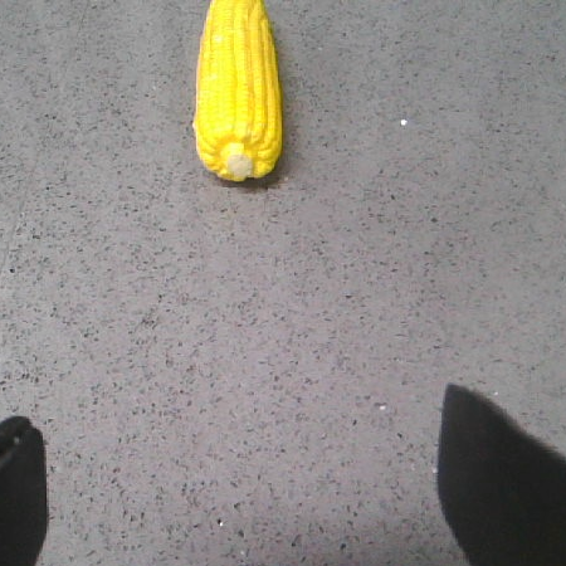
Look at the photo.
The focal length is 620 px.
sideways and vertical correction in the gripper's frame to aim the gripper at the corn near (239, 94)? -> 2mm to the left and 50mm up
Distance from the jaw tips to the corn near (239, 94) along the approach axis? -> 264mm
